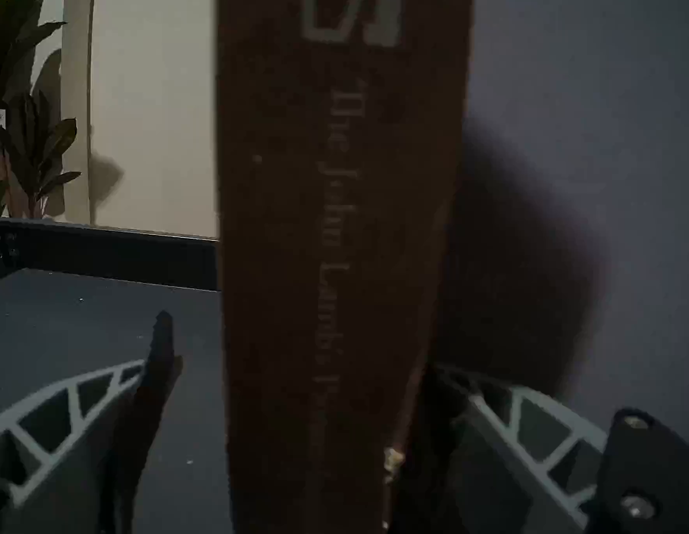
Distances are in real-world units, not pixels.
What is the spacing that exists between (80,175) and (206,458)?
1.620 meters

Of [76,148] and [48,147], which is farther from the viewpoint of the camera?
[76,148]

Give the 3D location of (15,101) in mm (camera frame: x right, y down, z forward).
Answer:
(-1166, -597, 1091)

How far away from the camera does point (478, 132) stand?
0.412 ft

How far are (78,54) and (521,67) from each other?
1716mm

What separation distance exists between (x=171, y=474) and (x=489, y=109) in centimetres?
21.5

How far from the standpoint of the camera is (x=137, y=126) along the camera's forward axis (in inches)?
55.45

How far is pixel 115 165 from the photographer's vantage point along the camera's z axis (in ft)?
4.748

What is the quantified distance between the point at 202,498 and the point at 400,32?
8.01 inches

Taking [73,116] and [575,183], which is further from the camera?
[73,116]

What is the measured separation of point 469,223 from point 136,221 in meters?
1.689

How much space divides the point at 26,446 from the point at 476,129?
5.74 inches

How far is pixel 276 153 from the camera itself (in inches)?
2.62

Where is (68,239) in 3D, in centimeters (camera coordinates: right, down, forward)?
(-28.3, -2.7, 34.8)

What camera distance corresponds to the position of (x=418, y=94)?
0.067 meters

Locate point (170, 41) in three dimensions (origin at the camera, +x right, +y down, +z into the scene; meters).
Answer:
(-0.662, -0.879, 1.322)

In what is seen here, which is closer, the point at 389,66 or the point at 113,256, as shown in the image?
the point at 389,66

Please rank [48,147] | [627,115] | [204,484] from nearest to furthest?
[627,115] → [204,484] → [48,147]

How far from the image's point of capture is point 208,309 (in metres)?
0.341

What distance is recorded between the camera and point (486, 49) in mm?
118

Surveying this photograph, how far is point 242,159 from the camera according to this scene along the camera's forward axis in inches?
2.60

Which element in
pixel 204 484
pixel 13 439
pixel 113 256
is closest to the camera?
pixel 13 439

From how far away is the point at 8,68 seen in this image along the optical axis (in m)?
0.996
